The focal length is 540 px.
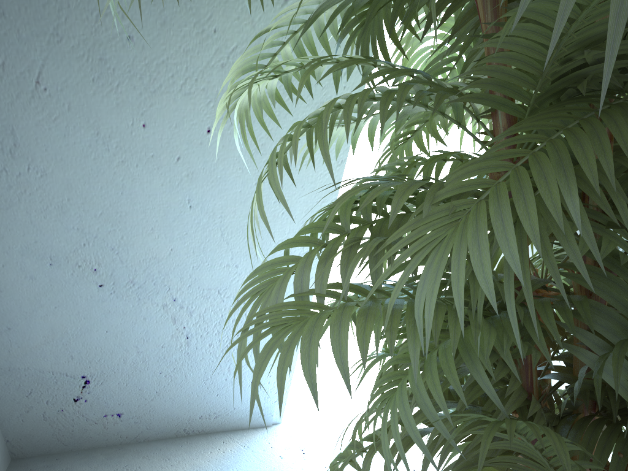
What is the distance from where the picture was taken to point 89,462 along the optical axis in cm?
217

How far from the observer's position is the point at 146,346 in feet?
6.36

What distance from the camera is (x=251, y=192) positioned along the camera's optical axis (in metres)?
1.60

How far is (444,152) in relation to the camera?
0.69m

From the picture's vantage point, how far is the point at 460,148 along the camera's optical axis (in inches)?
45.1

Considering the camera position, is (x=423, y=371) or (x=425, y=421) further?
(x=425, y=421)

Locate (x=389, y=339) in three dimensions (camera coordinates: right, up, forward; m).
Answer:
(0.06, -0.08, 0.44)

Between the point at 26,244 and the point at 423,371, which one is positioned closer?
the point at 423,371

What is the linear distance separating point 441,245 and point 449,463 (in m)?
1.98

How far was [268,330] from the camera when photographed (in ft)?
1.55

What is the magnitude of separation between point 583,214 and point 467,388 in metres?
0.28

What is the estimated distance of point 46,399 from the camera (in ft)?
6.56

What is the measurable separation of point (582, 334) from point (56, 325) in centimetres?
166

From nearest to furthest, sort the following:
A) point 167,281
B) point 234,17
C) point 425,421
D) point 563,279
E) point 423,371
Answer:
1. point 423,371
2. point 425,421
3. point 563,279
4. point 234,17
5. point 167,281

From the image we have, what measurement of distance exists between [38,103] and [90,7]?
10.5 inches

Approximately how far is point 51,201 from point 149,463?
47.9 inches

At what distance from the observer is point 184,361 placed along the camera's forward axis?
2.04 metres

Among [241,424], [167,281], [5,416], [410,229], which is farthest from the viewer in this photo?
[241,424]

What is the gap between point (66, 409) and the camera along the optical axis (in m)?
2.06

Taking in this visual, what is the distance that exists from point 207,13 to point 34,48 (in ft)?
1.26

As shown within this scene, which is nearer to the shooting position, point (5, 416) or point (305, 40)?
point (305, 40)

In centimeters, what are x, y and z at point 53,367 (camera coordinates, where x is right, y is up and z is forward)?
(-91, -46, 189)

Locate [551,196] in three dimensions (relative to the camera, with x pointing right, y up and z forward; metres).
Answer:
(0.18, 0.03, 0.42)
